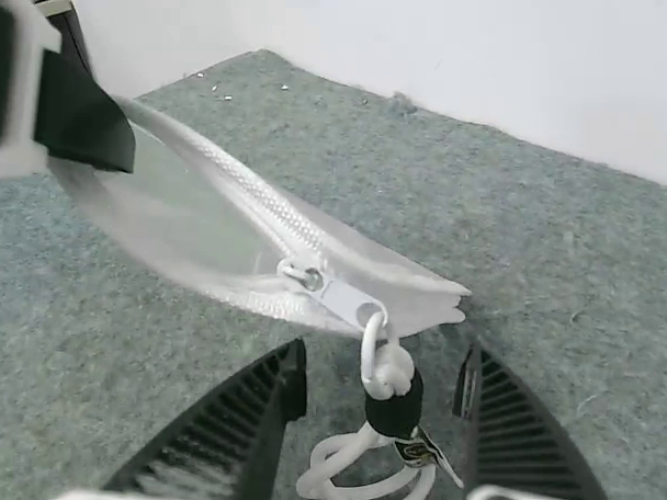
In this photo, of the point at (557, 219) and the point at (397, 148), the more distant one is the point at (397, 148).
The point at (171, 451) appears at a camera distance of nine centimetres.
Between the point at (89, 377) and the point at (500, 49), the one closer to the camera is the point at (89, 377).
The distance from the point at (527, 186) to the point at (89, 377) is thirty-one centimetres.
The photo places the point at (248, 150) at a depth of forty-four centimetres.
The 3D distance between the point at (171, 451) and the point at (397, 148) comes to thirty-seven centimetres.
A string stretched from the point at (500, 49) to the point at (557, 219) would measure seventeen centimetres.
